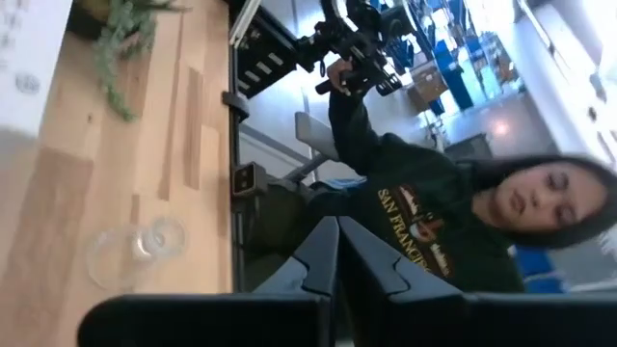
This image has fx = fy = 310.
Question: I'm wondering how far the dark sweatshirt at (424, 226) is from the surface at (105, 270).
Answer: roughly 0.611 m

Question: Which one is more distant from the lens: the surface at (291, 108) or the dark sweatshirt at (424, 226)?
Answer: the surface at (291, 108)

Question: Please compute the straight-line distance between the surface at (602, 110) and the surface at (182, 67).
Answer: roughly 4.922 m

